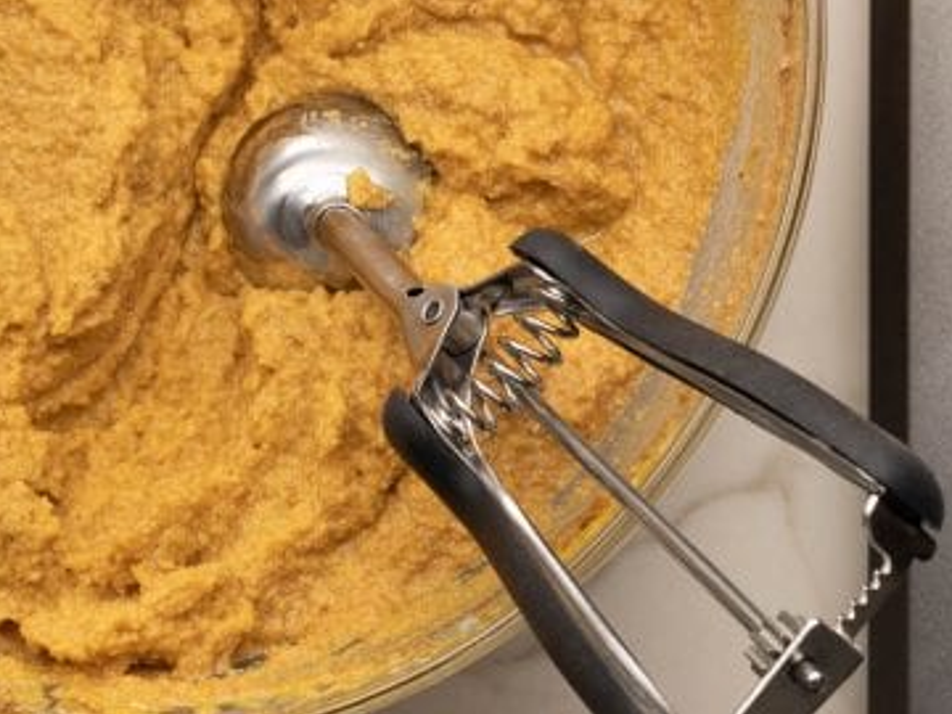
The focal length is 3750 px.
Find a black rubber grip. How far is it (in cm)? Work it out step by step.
Location: (744, 387)
Opposite edges: (522, 239), (940, 511)
Apparent size = sqrt((940 - 522)**2 + (511 - 239)**2) = 499 px
Real size ~ 8.1 cm
Distance = focal length * real size / apparent size = 3750 * 8.1 / 499 = 60.9 cm
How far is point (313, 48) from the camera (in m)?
0.682
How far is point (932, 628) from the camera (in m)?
0.725
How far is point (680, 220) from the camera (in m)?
0.701
